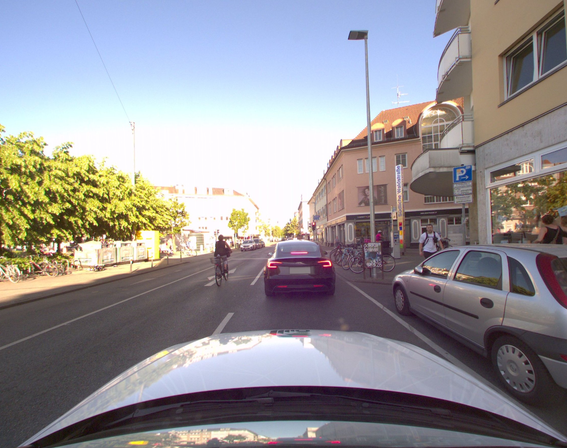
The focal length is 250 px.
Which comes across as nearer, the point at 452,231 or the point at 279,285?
the point at 279,285

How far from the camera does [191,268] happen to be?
47.5 feet

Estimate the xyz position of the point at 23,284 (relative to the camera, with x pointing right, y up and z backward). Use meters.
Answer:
(-10.41, -2.39, -9.87)

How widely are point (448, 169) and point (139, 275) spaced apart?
14.5 meters

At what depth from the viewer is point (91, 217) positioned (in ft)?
48.0

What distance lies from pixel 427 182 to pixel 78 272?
17852 mm

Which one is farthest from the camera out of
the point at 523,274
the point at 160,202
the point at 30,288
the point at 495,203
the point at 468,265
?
the point at 160,202

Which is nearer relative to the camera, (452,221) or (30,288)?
(30,288)

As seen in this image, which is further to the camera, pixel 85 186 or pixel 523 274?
pixel 85 186

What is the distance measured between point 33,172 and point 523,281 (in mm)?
18180

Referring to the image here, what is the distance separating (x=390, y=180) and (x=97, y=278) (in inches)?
1005

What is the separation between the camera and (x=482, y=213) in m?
8.32

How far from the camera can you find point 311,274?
18.7 feet

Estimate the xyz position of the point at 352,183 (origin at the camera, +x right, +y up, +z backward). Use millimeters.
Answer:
(7641, 4331, -27276)

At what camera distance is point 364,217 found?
1044 inches

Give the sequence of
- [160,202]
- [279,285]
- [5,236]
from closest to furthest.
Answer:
[279,285]
[5,236]
[160,202]

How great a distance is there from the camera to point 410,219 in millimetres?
25181

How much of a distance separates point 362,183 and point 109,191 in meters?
22.7

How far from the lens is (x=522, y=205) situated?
813 cm

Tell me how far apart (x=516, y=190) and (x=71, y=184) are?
20.1m

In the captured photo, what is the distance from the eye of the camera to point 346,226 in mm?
27287

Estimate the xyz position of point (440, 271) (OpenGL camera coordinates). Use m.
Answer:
(2.38, -0.71, -3.66)

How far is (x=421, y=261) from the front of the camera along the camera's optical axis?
4.14 meters
